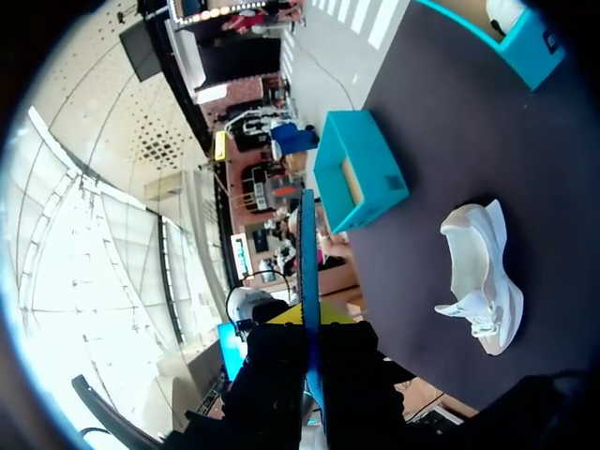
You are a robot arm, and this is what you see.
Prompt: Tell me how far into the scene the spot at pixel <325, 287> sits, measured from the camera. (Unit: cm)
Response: 307.3

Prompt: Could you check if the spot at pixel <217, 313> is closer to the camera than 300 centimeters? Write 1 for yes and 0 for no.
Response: 0

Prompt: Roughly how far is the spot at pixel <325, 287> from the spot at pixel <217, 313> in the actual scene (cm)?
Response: 477.4

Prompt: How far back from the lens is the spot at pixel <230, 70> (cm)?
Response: 416.9

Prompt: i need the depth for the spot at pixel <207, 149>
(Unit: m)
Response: 5.850

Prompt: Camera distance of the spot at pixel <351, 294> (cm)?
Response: 278.0

